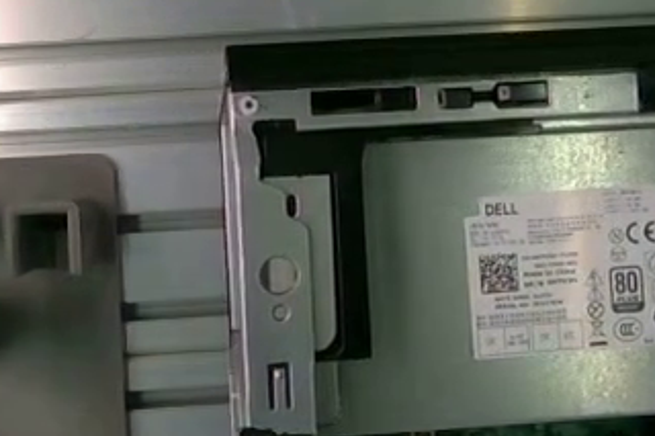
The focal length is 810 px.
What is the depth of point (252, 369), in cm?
19.5
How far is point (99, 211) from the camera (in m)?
0.360
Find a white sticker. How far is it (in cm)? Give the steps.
Position in the image: (592, 269)
Endpoints: (605, 189), (618, 346)
Span in pixels = sqrt((618 - 605)^2 + (346 - 189)^2) = 158 px
Actual span: about 4.2 cm
Depth = focal length * actual span / span in pixels = 810 * 4.2 / 158 = 21.5 cm
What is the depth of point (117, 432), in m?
0.359
